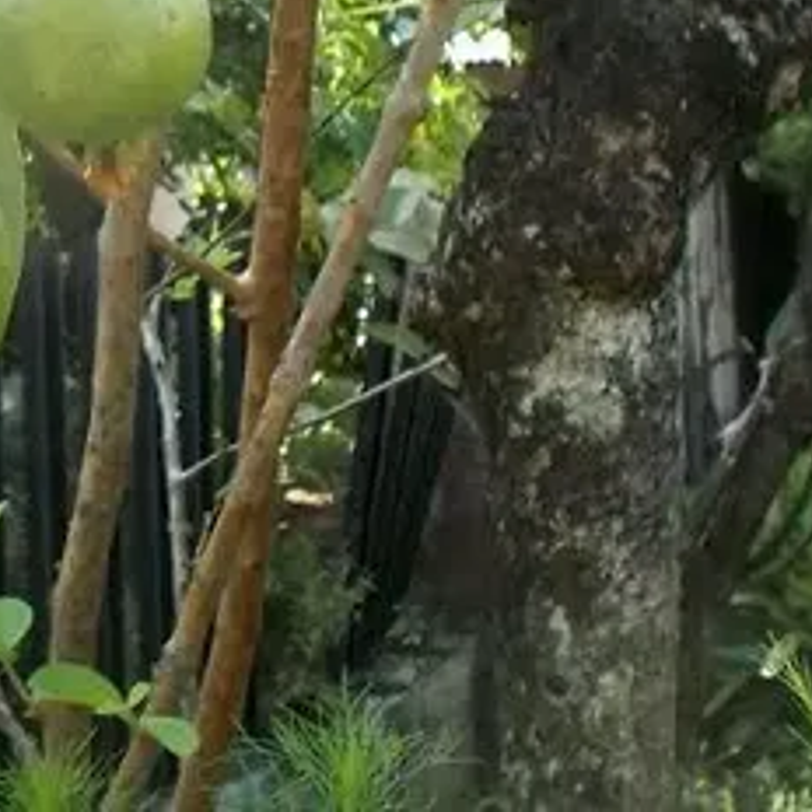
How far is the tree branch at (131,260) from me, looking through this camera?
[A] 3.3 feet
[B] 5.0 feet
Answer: B
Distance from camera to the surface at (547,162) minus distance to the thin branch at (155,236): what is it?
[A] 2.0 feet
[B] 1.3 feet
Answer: A
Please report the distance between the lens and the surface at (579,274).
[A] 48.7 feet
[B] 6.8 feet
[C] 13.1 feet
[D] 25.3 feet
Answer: B
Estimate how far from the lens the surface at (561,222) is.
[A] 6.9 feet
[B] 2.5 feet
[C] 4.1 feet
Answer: A
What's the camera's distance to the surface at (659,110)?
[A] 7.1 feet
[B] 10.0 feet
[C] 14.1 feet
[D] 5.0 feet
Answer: A
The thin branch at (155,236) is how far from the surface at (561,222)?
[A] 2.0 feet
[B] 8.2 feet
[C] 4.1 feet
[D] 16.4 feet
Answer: A
